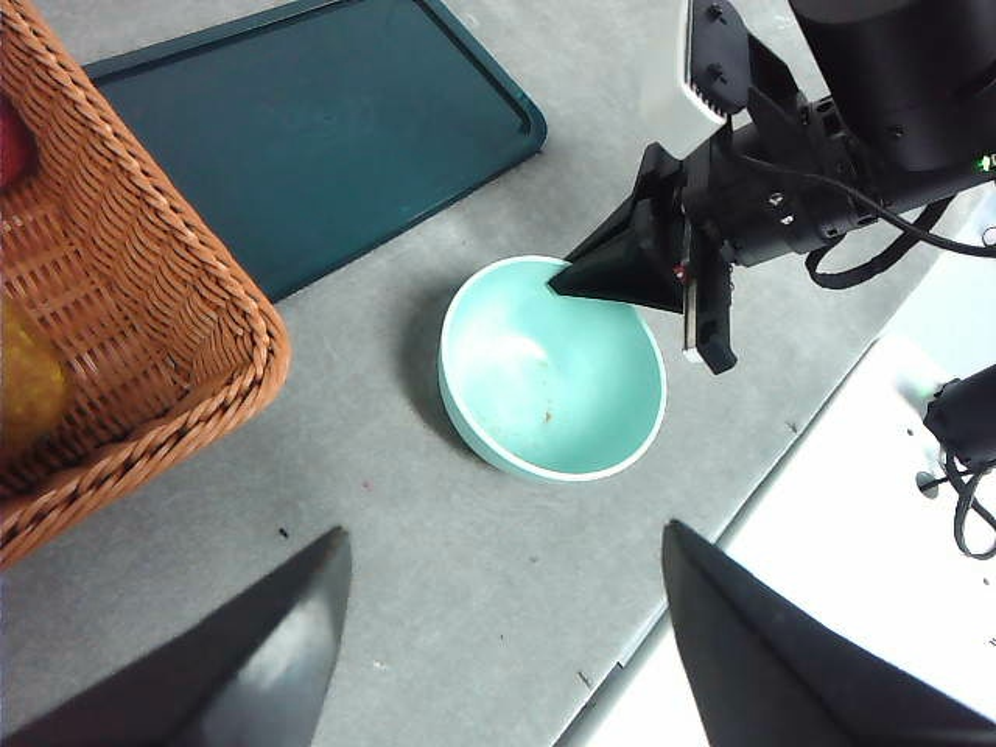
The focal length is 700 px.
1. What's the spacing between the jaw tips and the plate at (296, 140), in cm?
Approx. 35.1 cm
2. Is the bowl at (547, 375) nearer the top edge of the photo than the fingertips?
Yes
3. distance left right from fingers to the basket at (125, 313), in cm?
17.7 cm left
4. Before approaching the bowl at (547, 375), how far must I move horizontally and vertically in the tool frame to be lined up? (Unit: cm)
2.0 cm right and 7.2 cm down
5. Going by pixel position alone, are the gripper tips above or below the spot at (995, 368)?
Below
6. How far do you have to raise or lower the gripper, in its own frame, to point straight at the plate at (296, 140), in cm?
5.4 cm up
